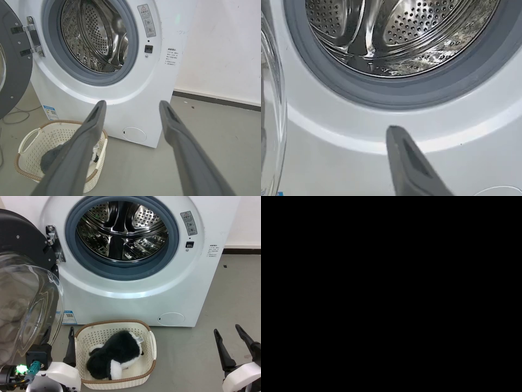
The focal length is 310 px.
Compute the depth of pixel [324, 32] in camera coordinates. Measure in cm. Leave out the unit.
79.8
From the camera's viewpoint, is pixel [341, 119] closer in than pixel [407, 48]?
yes
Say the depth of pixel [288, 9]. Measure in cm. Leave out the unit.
40.0
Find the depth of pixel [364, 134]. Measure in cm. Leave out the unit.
52.7
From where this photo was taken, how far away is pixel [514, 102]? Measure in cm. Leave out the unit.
53.0
